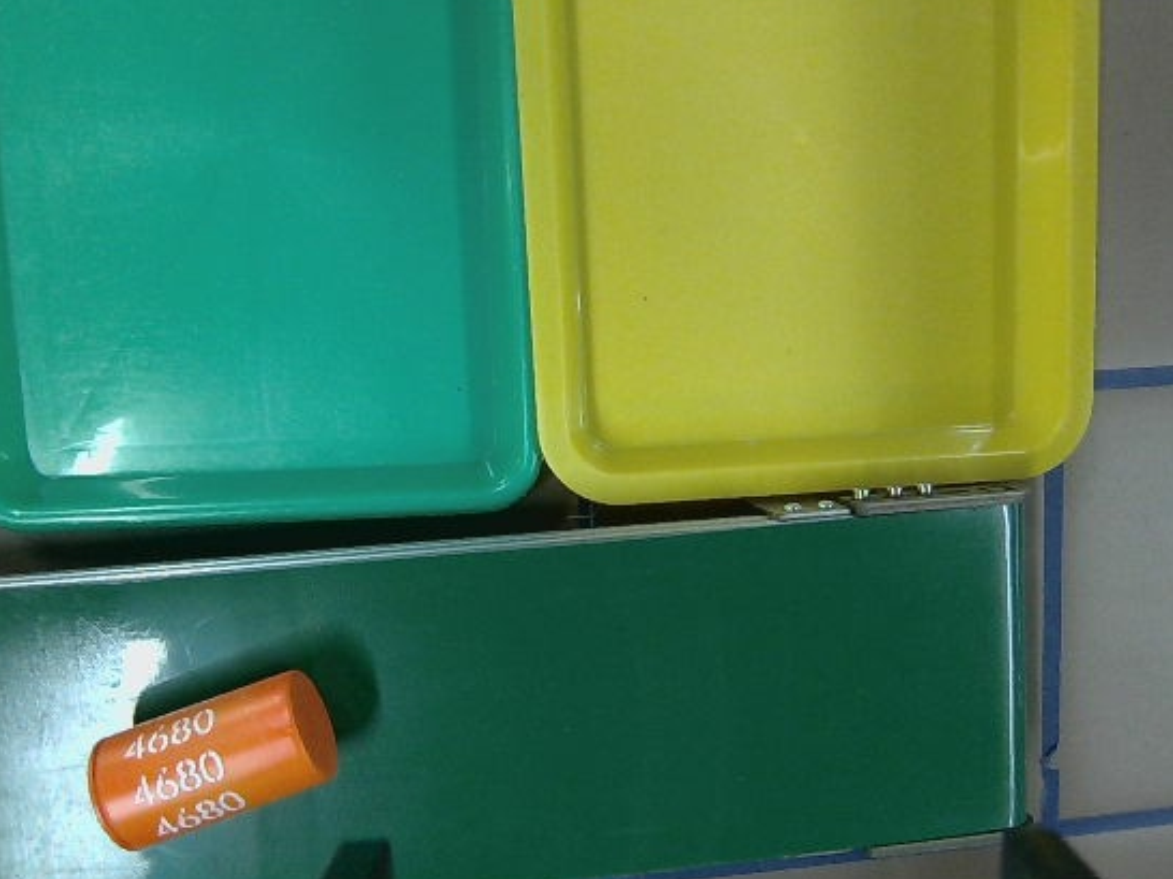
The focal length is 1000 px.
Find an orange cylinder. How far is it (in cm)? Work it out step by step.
Position in the image: (194, 766)
Opposite edges: (95, 803), (328, 719)
Span in pixels = sqrt((328 - 95)^2 + (803 - 719)^2) = 248 px
Physical span ≈ 9.2 cm
Distance from the camera = focal length * physical span / span in pixels = 1000 * 9.2 / 248 = 37.1 cm
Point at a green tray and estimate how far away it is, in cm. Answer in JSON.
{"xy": [228, 258], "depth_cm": 44.7}
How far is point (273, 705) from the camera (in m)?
0.387
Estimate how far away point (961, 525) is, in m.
0.429
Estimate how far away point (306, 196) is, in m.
0.447
